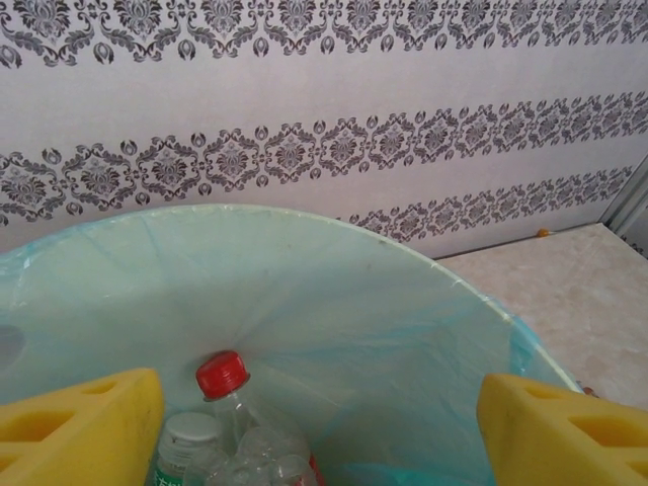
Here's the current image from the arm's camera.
Q: I'd like the distance from the camera to the surface at column 298, row 175. No need to be exact.
A: It's 432 millimetres away.
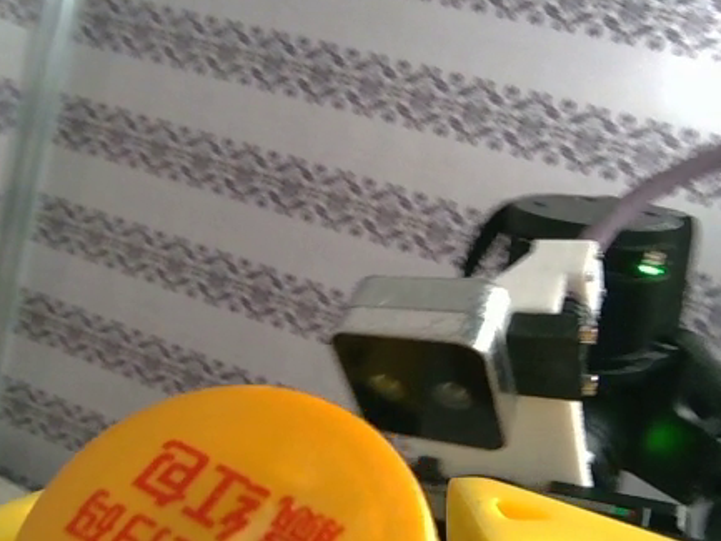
Q: I'd like the distance from the camera to the surface at column 152, row 478. No need to be exact.
A: It's 62 millimetres away.
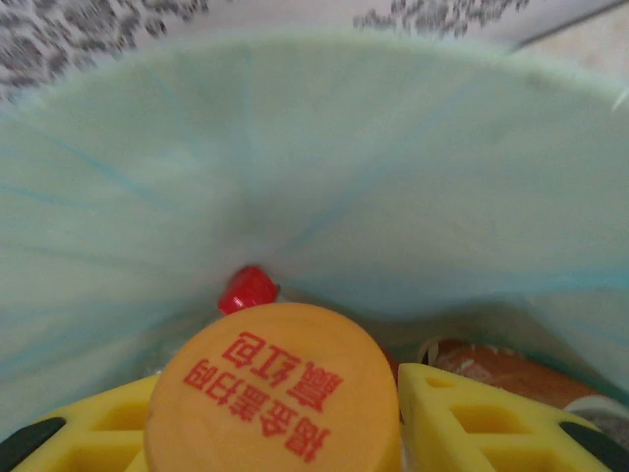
Q: I'd like the distance from the camera to the surface at column 69, row 350. No need to be exact.
A: It's 153 millimetres away.
